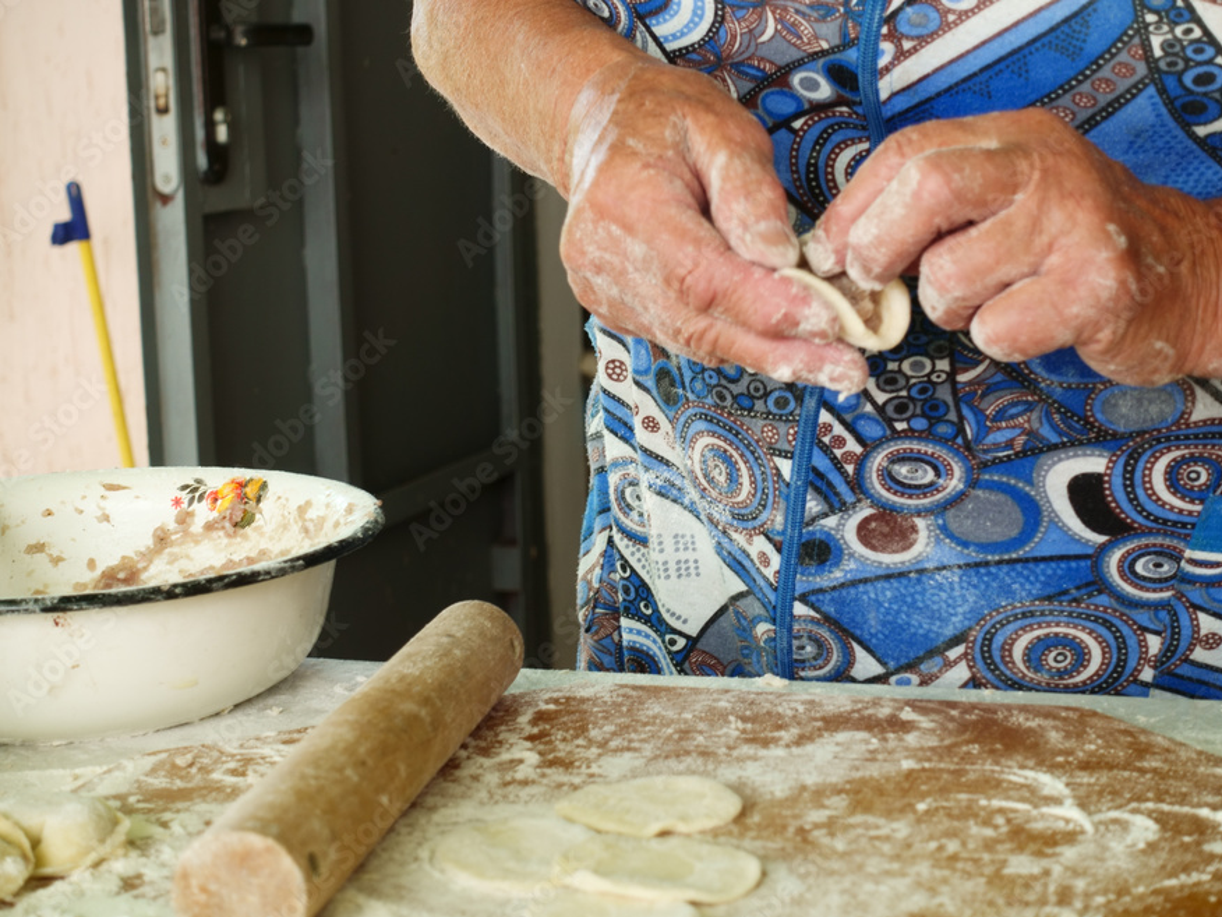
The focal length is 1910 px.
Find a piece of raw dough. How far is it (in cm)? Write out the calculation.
Location: (659, 868)
Edge pixels: (557, 863), (759, 874)
Apparent size = √((759 − 557)² + (874 − 863)²) = 202 px
Physical size ≈ 7.5 cm
Distance from the camera = focal length × physical size / apparent size = 1910 × 7.5 / 202 = 70.9 cm
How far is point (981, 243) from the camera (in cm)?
74.7
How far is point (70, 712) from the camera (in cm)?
81.7
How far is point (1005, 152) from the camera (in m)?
0.742
